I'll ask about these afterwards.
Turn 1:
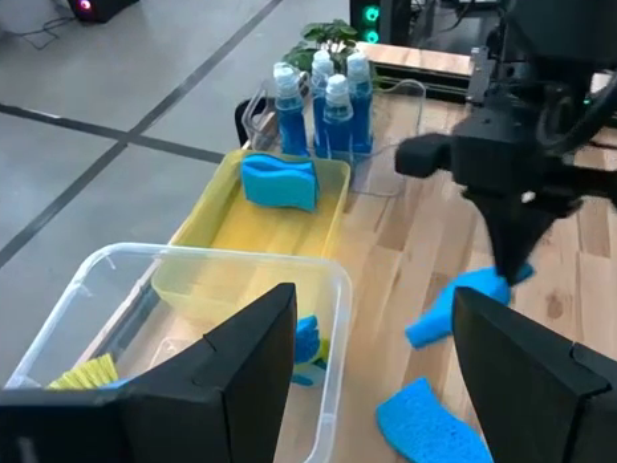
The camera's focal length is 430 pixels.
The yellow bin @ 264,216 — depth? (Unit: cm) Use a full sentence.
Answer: From where the picture was taken, the yellow bin @ 264,216 is about 64.5 cm away.
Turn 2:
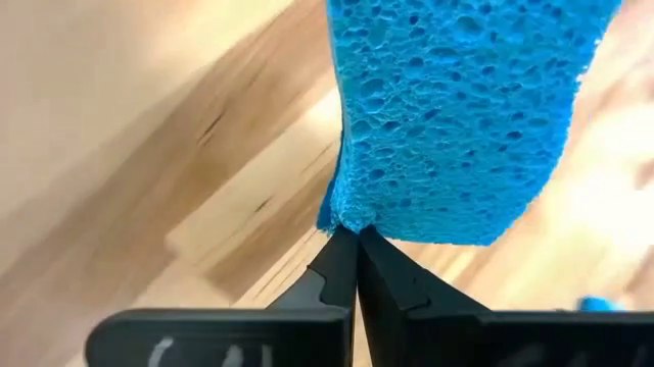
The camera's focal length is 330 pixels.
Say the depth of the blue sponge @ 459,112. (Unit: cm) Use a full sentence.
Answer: The distance from the camera to the blue sponge @ 459,112 comes out to 8.0 cm.
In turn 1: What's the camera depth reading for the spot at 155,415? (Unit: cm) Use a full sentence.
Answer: From where the picture was taken, the spot at 155,415 is about 4.2 cm away.
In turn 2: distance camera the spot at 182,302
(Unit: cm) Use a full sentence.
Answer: The distance from the camera to the spot at 182,302 is 14.2 cm.
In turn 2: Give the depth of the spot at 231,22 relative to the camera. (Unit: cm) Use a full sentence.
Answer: From where the picture was taken, the spot at 231,22 is about 14.5 cm away.
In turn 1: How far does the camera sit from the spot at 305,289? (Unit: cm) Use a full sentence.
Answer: The camera sees the spot at 305,289 at a depth of 43.8 cm.
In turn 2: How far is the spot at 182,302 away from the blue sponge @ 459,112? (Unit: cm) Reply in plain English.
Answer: Straight-line distance, the spot at 182,302 to the blue sponge @ 459,112: 13.3 cm.
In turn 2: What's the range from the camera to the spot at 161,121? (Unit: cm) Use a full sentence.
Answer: The camera sees the spot at 161,121 at a depth of 13.6 cm.
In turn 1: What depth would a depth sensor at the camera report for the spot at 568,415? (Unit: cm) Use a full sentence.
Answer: The z-distance from the camera to the spot at 568,415 is 5.9 cm.
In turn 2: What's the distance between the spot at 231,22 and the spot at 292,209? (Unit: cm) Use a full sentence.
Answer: A string stretched from the spot at 231,22 to the spot at 292,209 would measure 8.9 cm.
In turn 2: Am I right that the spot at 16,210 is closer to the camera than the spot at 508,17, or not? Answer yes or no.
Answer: No
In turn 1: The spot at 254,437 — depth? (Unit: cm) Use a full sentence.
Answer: Along the camera's viewing axis, the spot at 254,437 is 7.2 cm out.
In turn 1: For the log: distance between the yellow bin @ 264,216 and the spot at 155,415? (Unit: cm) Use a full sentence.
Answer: The Euclidean distance from the yellow bin @ 264,216 to the spot at 155,415 measures 60.7 cm.
